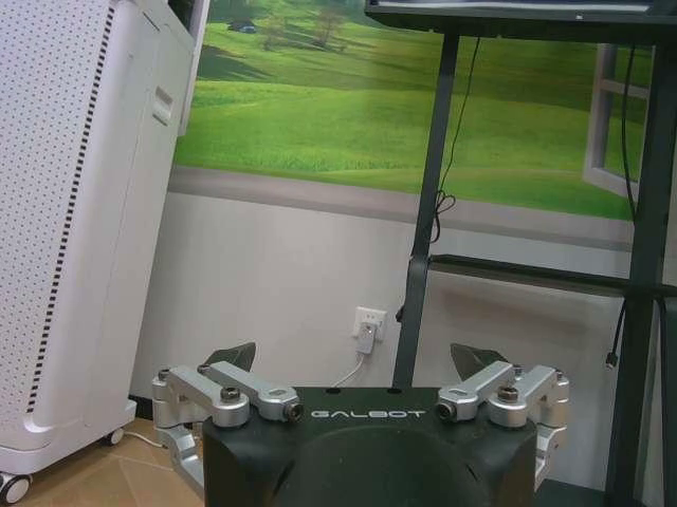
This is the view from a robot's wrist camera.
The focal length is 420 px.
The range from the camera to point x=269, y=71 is 1.3 m.
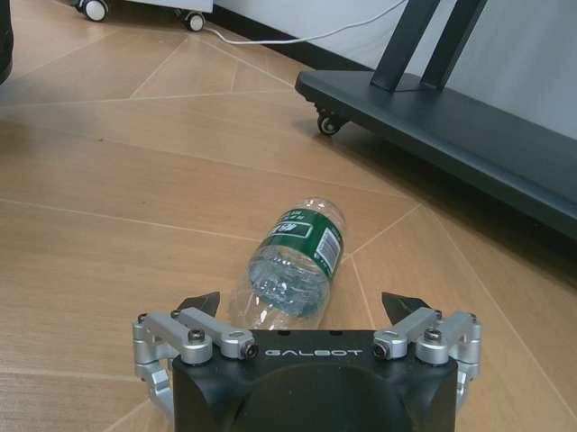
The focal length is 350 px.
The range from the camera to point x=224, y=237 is 0.3 m.
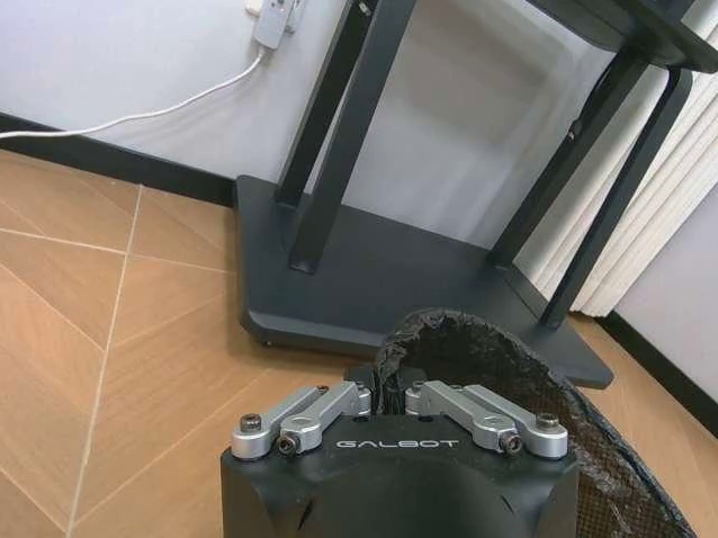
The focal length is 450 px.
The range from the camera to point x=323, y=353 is 0.7 m.
